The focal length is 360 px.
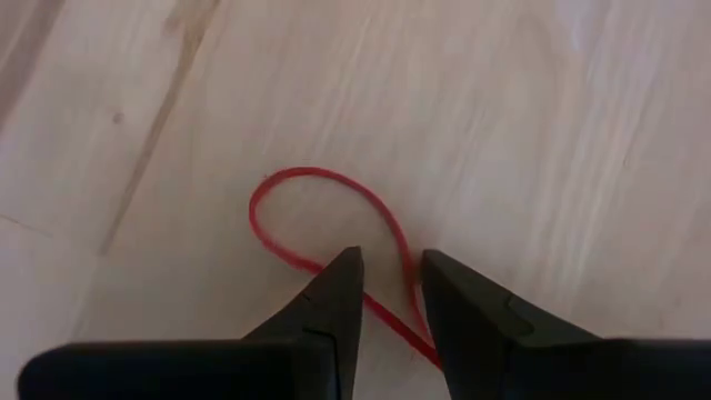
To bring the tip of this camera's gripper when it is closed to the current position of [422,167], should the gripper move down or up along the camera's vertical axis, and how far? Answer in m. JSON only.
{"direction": "up", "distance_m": 0.029}

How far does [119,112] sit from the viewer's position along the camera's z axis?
111 mm

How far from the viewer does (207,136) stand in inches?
4.35

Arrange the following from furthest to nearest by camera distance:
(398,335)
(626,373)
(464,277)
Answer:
1. (398,335)
2. (464,277)
3. (626,373)

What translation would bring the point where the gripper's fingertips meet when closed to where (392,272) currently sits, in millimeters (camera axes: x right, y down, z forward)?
(0, 2, -2)

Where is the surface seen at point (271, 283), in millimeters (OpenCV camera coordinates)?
(-26, 24, 107)

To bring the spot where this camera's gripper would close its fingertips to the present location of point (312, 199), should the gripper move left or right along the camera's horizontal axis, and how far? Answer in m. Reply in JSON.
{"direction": "left", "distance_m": 0.024}

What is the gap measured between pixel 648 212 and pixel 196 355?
0.128 metres

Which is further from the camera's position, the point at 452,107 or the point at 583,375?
the point at 452,107

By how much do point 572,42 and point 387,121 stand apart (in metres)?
0.064

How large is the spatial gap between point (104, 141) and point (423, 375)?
0.119m

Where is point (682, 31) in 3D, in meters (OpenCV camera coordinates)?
(0.102, -0.054, 0.113)

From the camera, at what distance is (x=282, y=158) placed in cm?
11.0

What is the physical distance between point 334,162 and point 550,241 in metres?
0.069

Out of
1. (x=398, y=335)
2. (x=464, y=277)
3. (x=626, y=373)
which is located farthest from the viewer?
(x=398, y=335)

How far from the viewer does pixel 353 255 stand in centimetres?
10.0

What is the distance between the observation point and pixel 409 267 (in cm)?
10.7

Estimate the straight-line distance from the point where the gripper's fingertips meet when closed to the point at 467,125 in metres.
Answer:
0.048

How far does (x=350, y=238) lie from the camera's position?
0.354 ft

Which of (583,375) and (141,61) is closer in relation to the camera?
(583,375)

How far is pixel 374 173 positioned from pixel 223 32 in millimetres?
65

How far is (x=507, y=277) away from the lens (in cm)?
10.7

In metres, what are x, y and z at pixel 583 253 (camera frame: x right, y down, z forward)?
(0.068, 0.016, 0.108)

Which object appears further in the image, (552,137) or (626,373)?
(552,137)

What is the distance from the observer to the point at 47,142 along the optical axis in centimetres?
11.0

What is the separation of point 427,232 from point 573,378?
67mm

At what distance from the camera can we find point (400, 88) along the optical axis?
0.366ft
